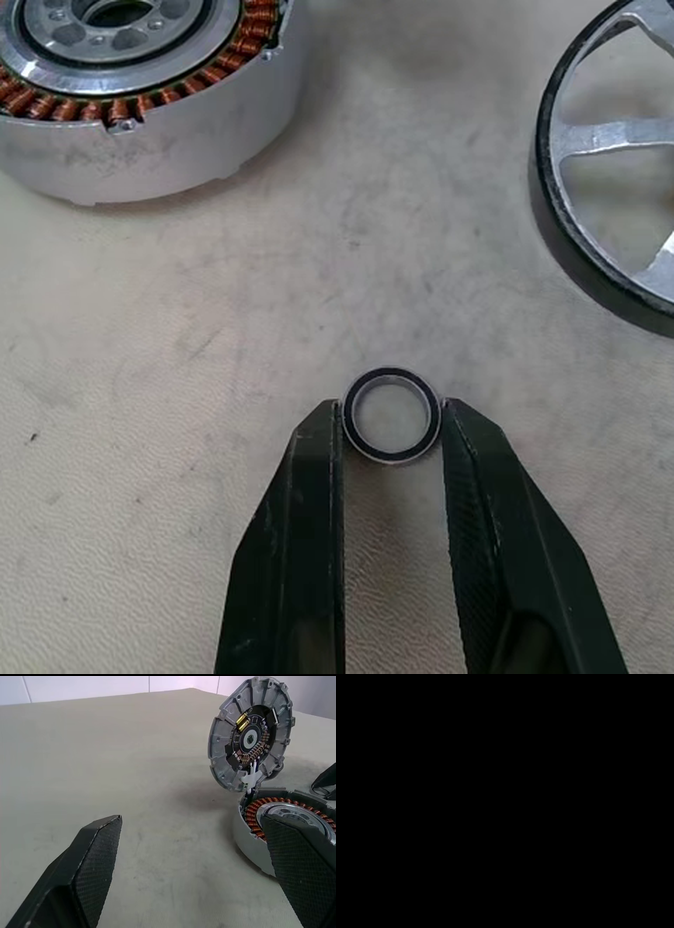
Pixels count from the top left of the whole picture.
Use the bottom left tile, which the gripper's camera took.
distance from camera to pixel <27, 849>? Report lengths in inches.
6.2in.
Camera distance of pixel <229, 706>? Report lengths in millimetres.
139mm.
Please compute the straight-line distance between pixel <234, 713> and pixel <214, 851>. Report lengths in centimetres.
10.3cm.
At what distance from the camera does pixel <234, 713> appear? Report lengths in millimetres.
143mm.
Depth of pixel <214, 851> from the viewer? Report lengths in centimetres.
16.2cm.
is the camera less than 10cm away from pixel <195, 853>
No.
